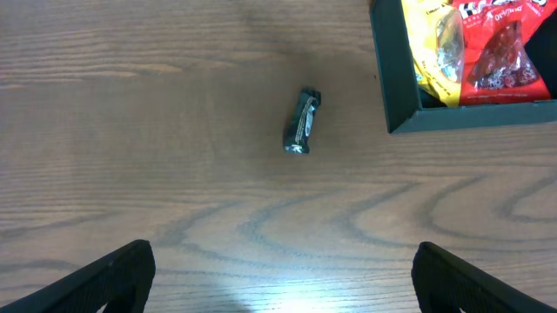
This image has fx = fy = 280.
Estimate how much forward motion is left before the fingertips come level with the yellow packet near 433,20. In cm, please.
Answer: 28 cm
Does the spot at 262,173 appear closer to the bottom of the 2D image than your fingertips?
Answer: No
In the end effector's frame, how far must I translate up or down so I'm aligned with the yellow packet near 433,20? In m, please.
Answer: Up: 0.07 m
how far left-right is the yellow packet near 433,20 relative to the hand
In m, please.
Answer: Right: 0.17 m
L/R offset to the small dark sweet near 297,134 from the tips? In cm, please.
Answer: Right: 2 cm
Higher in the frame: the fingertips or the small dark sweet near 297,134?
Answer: The small dark sweet near 297,134
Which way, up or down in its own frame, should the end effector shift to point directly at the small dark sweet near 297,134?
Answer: Down
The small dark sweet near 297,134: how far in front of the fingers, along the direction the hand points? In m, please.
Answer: 0.24 m
